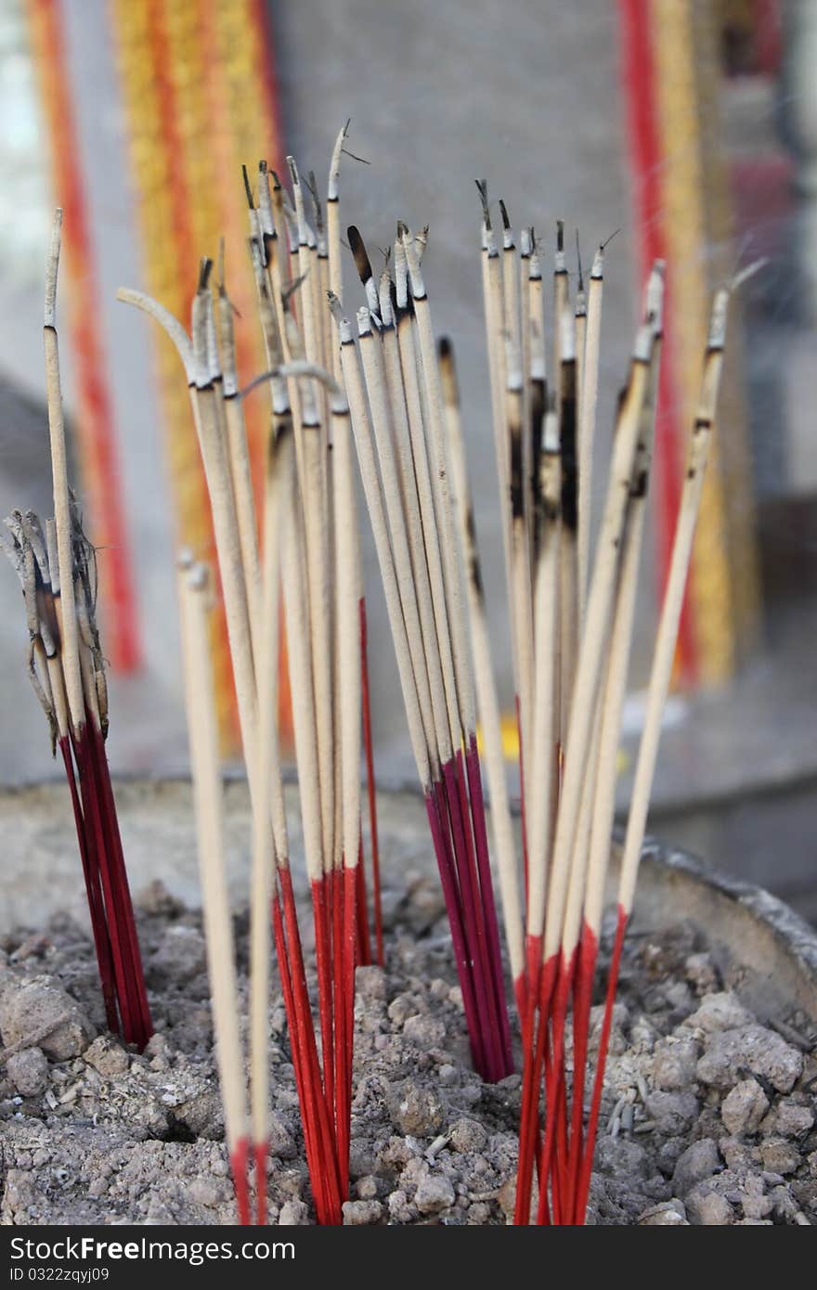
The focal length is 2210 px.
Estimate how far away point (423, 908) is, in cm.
70.6
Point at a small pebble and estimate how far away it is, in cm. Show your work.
Location: (750, 1058)
Edge pixels: (702, 1057), (802, 1061)
Span in the image = sqrt((802 - 702)^2 + (1061 - 1057)^2) = 100 px
True span ≈ 2.6 cm
Distance = focal length * true span / span in the image = 2210 * 2.6 / 100 = 57.5 cm
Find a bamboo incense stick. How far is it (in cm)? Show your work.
Location: (212, 870)
Edge pixels: (191, 571), (243, 1220)
Span in the image = sqrt((243 - 191)^2 + (1220 - 571)^2) = 651 px
True span ≈ 13.0 cm
Distance = focal length * true span / span in the image = 2210 * 13.0 / 651 = 44.1 cm
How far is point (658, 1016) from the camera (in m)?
0.621
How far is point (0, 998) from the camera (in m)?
0.604
